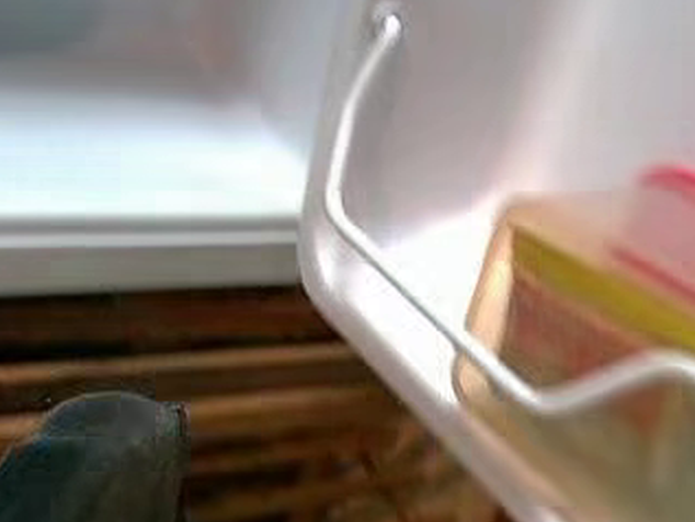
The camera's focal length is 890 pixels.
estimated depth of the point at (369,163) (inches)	11
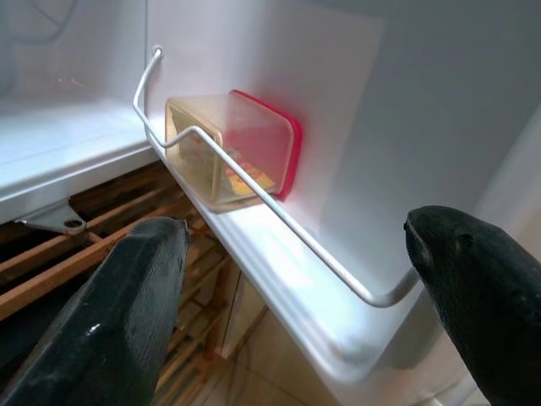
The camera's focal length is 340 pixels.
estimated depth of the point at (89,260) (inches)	12
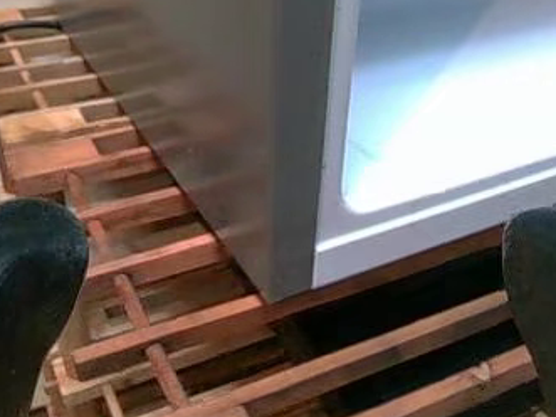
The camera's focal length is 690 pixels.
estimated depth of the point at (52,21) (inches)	22
